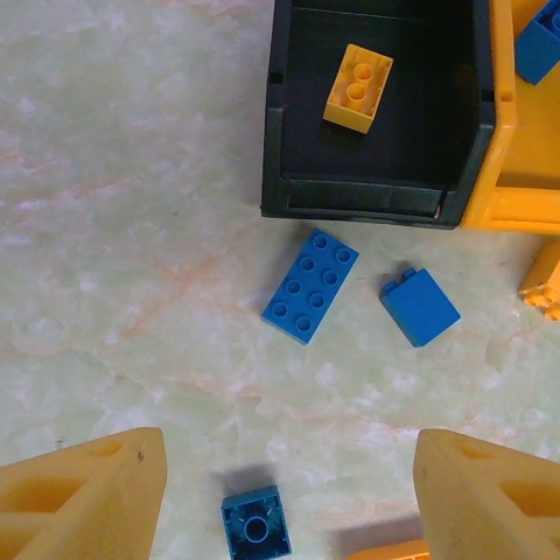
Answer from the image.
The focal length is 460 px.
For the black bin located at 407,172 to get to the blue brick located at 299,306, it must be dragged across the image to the left.
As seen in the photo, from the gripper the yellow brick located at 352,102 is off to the right.
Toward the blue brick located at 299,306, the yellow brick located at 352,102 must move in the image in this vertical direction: down.
